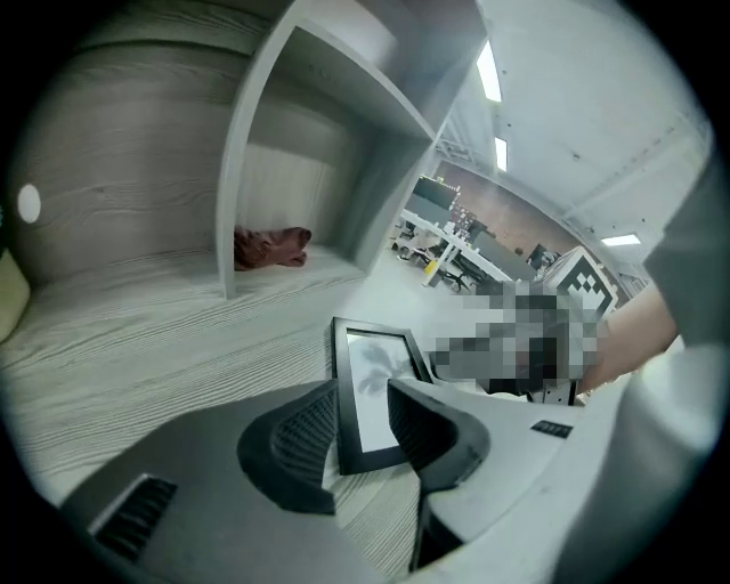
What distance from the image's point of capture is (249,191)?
21.2cm

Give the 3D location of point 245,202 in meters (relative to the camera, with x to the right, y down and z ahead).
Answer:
(-0.189, -0.141, 0.219)

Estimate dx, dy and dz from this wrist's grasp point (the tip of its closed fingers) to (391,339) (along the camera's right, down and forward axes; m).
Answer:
(0.025, 0.008, 0.107)

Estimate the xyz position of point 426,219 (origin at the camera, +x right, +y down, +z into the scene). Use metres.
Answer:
(0.808, -0.988, 2.155)

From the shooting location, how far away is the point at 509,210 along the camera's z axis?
324.1 cm

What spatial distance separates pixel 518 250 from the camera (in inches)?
130.61

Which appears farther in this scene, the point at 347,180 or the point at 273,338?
the point at 347,180

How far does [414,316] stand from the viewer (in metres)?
0.306

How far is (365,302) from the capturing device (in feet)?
0.914

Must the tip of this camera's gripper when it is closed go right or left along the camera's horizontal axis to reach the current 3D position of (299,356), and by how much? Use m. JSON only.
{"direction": "left", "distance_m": 0.076}

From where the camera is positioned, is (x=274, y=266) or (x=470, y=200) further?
(x=470, y=200)

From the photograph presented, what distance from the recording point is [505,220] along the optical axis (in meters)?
3.349

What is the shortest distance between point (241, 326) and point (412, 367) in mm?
199

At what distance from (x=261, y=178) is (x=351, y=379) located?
30.4 centimetres

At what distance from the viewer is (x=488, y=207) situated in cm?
350.9

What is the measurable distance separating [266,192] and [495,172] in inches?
204.50

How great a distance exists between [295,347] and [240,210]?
23.1cm

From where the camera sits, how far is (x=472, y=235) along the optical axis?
206.6cm

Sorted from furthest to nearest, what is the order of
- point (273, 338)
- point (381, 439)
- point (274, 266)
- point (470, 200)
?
point (470, 200) > point (274, 266) > point (273, 338) > point (381, 439)

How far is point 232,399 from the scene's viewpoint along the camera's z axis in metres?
0.105

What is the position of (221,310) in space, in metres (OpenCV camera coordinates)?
(-0.161, 0.021, 0.158)

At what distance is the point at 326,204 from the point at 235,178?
0.241 m

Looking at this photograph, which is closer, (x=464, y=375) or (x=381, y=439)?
(x=381, y=439)

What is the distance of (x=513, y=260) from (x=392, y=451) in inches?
89.71

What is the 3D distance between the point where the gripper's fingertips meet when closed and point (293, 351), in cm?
9.9

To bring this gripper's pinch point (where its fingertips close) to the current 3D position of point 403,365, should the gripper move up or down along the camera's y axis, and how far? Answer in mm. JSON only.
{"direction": "down", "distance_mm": 33}

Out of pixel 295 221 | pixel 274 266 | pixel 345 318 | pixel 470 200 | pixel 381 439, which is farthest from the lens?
pixel 470 200
